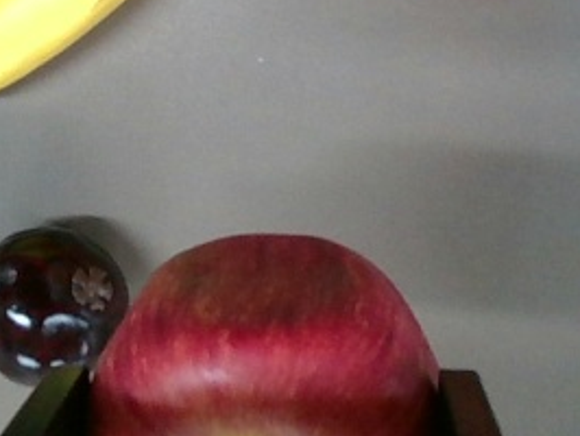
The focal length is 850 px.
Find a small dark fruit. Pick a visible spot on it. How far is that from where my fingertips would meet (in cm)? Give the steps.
Where the fingertips would meet: pixel (261, 433), depth: about 16.4 cm
Small dark fruit: pixel (49, 299), depth: about 31.2 cm
Forward = object depth - fingertip depth = 31.2 - 16.4 = 14.8 cm
Right of the fingertips: about -8.8 cm
Down from the fingertips: about 0.7 cm
Distance = sqrt(forward^2 + right^2 + down^2) = sqrt(14.8^2 + (-8.8)^2 + 0.7^2) = 17.2 cm
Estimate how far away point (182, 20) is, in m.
0.342
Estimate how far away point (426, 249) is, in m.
0.356
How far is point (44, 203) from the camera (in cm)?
35.7
